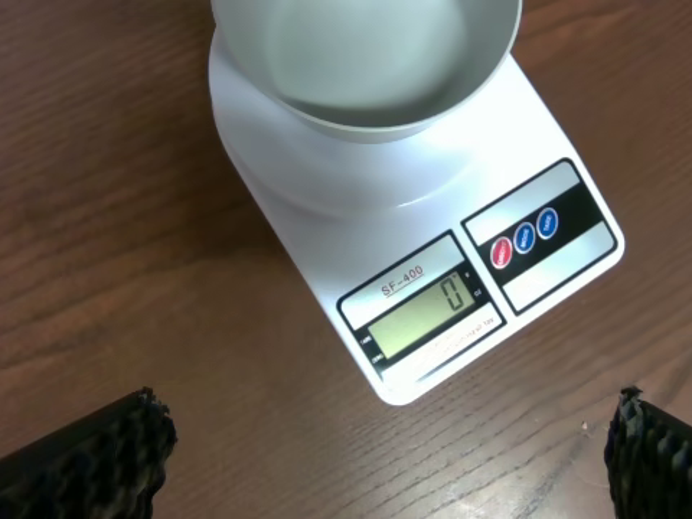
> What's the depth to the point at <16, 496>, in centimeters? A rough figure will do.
6
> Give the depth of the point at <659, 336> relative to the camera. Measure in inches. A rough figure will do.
9
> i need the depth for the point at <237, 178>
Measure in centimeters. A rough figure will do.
26
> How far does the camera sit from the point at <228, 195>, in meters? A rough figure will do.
0.26
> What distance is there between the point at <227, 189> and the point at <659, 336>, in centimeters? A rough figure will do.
25
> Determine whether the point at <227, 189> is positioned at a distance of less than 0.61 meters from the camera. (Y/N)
Y
